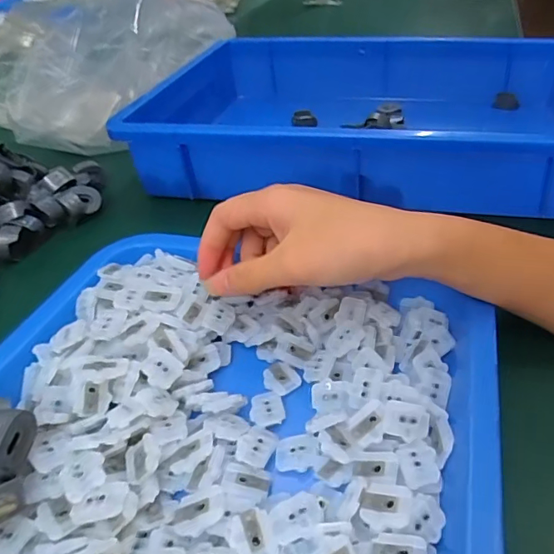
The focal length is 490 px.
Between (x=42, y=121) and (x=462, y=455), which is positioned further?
(x=42, y=121)

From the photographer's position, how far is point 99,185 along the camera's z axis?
47.5cm

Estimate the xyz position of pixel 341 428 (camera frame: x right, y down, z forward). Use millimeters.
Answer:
(33, 73, 242)

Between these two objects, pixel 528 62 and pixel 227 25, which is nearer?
pixel 528 62

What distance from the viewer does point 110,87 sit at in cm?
58.3

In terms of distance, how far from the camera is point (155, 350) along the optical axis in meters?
0.278

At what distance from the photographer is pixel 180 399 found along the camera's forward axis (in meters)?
0.270

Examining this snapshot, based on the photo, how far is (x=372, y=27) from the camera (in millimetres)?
1233

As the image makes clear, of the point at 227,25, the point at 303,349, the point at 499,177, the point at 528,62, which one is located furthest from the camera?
the point at 227,25

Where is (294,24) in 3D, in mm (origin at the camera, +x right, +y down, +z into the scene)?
(44, -602, 1117)

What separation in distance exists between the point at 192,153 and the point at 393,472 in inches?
11.42

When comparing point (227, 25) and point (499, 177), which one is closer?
point (499, 177)

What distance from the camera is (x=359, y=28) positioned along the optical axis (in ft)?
3.950

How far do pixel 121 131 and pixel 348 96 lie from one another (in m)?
0.300

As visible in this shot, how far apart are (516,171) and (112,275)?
29.0 cm

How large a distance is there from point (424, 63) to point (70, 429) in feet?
1.683

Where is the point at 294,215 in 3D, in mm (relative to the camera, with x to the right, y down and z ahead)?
(11, -34, 259)

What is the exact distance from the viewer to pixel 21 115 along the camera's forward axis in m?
0.535

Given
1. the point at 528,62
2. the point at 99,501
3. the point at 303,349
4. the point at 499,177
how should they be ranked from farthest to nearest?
the point at 528,62 > the point at 499,177 > the point at 303,349 > the point at 99,501

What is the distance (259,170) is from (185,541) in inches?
10.80

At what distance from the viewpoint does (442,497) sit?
21.6cm

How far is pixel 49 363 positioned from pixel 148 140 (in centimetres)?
20.1

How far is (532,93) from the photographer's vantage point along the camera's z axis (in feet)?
1.700
